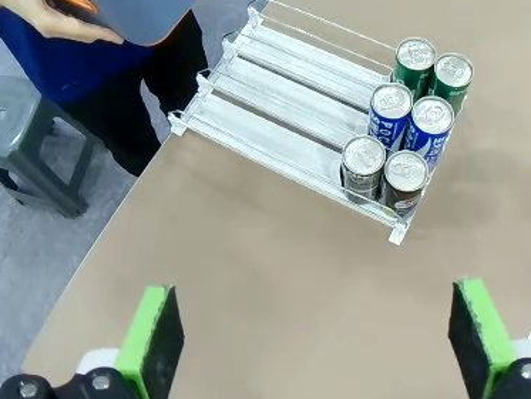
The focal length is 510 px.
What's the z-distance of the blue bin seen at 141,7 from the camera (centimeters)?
50 centimeters
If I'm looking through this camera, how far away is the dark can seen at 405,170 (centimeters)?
59 centimeters
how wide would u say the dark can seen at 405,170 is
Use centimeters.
5 centimeters
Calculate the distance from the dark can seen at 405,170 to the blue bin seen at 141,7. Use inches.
14 inches
